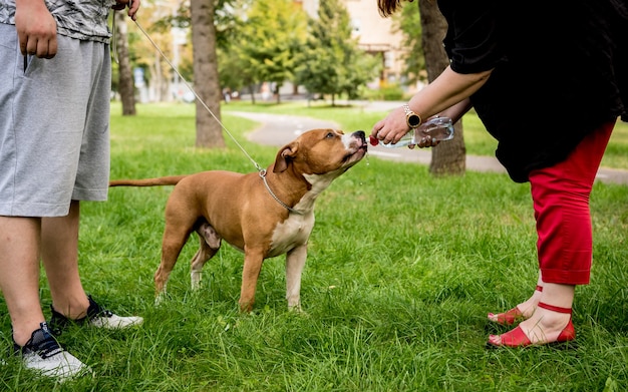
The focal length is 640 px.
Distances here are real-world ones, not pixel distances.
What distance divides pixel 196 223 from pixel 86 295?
766mm

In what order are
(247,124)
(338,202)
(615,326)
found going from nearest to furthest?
(615,326), (338,202), (247,124)

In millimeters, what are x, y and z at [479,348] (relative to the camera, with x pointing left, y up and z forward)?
(-741, -684, 2877)

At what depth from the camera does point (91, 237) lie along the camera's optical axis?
17.0ft

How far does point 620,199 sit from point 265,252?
466 cm

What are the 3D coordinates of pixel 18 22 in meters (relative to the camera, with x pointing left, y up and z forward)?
(1.13, 0.66, 2.44)

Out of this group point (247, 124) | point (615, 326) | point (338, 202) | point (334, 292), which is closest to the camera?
point (615, 326)

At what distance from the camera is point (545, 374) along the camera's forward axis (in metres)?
2.60

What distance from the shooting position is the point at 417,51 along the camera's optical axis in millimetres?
36375

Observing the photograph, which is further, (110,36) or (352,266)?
(352,266)

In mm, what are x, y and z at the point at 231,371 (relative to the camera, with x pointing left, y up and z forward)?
(344, -729, 2662)

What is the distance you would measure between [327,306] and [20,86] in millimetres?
1791

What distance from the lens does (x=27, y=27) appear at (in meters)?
2.44

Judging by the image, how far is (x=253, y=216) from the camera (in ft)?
11.5

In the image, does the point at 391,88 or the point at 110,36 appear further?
the point at 391,88

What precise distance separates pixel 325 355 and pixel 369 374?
276mm

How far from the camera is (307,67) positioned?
4084 cm

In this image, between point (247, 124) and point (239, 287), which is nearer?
point (239, 287)

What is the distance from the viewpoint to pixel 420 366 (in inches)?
102

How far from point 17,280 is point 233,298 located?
51.3 inches

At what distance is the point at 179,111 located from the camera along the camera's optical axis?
3628 cm

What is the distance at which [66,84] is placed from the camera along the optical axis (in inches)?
106

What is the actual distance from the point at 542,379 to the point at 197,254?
7.59 feet
